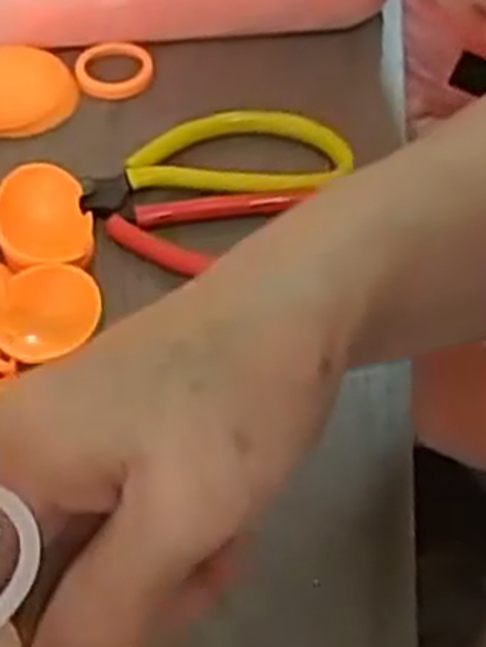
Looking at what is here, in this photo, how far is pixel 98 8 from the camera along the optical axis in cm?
46.4

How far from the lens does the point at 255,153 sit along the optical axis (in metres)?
0.449

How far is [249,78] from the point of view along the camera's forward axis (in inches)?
19.66

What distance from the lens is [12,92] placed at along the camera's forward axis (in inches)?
18.28

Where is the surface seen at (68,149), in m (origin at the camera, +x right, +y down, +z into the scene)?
(-0.078, -0.077, 0.469)

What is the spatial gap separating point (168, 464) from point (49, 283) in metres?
0.176

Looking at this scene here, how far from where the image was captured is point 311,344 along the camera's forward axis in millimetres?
231

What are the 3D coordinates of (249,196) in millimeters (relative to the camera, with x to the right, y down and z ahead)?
(2, -50, 424)

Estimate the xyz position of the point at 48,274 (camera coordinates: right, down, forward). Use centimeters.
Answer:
(-7.0, -1.8, 38.0)

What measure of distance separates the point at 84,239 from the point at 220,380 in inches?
7.66

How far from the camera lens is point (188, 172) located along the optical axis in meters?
0.430

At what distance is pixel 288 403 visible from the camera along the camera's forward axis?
8.90 inches

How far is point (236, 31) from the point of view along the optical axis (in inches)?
19.32

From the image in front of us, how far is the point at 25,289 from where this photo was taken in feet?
1.237

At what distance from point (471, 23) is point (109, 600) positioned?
585 mm
